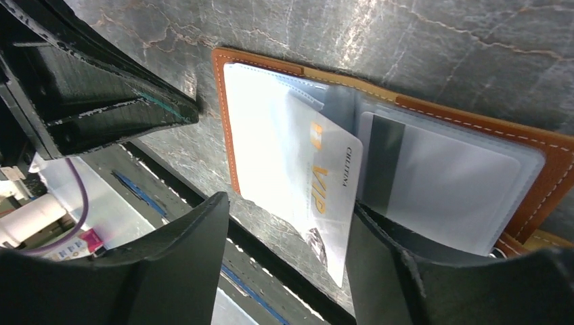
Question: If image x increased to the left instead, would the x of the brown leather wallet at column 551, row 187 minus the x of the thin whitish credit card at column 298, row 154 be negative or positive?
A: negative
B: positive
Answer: A

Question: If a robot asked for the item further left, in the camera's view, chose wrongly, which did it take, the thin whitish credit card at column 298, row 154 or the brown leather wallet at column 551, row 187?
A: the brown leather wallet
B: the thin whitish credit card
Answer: A

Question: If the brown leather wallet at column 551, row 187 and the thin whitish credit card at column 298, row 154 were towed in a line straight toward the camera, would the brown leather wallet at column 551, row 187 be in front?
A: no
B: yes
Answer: B

